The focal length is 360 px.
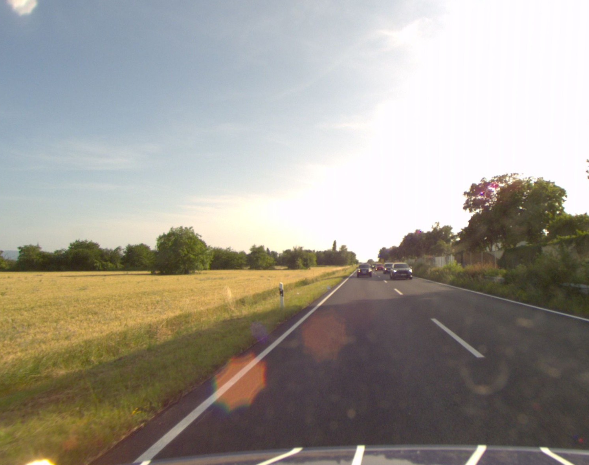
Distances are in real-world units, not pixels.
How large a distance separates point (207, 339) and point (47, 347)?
185 inches

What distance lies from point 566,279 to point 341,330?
27.9 ft

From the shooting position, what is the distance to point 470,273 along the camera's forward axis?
2107 centimetres

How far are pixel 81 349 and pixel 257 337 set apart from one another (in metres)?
4.72

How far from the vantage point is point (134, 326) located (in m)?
12.9

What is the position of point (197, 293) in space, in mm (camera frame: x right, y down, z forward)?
(-6294, 4283, 25806)

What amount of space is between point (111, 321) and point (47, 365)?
5.45 meters

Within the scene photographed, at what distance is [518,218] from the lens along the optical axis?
140 feet

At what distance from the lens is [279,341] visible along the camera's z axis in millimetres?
7930

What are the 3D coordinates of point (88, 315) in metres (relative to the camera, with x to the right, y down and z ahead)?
(-8.35, 3.57, 16.62)

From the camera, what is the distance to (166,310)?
1663 centimetres

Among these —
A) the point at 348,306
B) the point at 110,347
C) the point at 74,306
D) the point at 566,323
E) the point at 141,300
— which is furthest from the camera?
the point at 141,300

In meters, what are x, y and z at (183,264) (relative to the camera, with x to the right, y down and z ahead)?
(-20.36, 6.58, 74.11)

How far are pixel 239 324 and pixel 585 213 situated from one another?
4229cm

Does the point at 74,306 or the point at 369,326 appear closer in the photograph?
the point at 369,326

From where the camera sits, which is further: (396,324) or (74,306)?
(74,306)

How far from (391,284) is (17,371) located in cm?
2234

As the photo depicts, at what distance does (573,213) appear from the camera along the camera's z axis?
3569 centimetres

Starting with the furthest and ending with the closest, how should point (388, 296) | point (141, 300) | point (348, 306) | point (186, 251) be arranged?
point (186, 251)
point (141, 300)
point (388, 296)
point (348, 306)

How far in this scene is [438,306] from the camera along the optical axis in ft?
40.0

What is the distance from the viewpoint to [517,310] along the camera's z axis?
33.6 ft

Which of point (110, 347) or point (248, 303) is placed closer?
point (110, 347)

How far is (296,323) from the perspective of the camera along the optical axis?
10.2 metres
